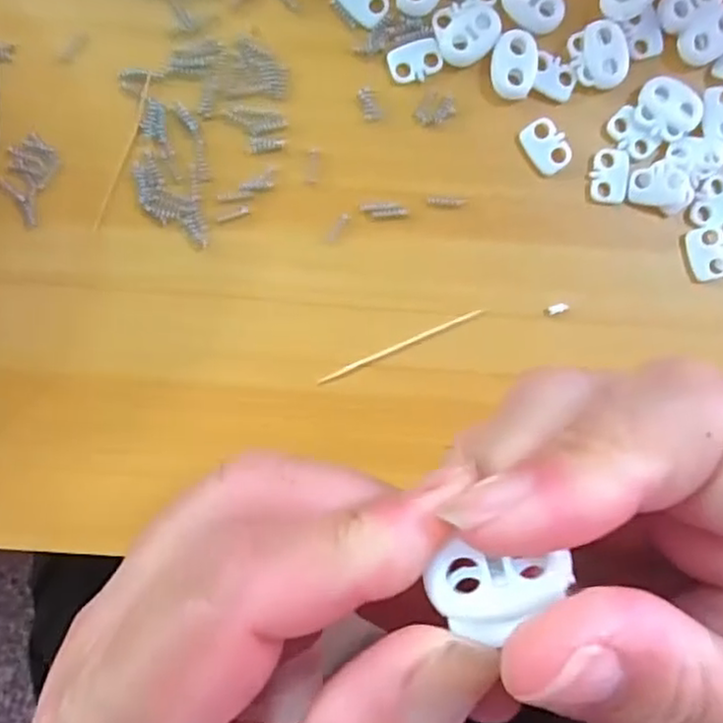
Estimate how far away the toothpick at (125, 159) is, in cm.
23.2
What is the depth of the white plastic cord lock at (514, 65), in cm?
23.1
